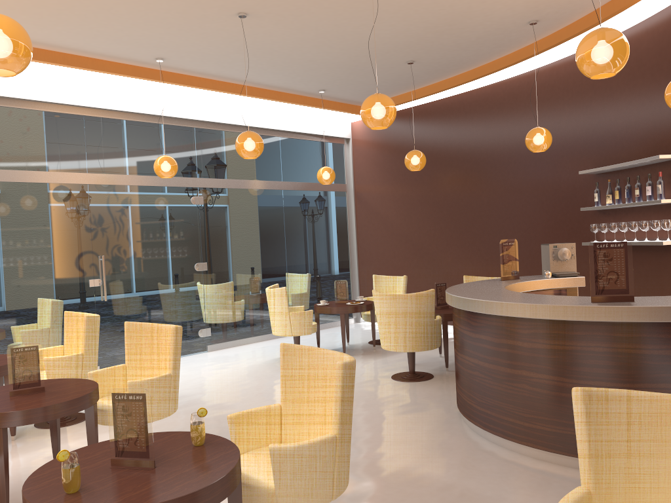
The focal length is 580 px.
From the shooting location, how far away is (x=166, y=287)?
8366 mm

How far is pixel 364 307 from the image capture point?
26.4 feet

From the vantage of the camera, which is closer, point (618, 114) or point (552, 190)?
point (618, 114)

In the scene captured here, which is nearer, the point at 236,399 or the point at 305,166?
the point at 236,399

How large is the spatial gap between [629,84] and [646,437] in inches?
221

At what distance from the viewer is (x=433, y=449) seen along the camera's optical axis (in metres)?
4.33

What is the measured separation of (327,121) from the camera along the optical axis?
10.6 m

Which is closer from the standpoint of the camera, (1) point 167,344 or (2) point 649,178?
(1) point 167,344

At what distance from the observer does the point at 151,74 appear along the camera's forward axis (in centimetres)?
770

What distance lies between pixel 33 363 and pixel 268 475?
6.66ft

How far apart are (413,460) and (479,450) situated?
0.52 metres

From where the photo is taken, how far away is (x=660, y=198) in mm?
5976

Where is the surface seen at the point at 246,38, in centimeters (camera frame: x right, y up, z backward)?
(-104, 248, -679)

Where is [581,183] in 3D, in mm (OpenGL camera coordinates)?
(3119, 868, -7367)

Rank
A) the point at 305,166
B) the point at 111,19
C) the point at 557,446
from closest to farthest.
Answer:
the point at 557,446
the point at 111,19
the point at 305,166

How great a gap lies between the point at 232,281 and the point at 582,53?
669cm

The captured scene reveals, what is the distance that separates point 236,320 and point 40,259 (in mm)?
3062

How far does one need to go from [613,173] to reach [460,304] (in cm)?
352

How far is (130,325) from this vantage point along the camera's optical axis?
4.78 m

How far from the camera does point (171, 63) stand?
297 inches

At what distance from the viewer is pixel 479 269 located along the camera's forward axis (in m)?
9.03

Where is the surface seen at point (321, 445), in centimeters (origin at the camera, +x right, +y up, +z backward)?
(-7, -90, -271)

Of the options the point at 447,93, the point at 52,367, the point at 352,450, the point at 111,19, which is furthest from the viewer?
the point at 447,93
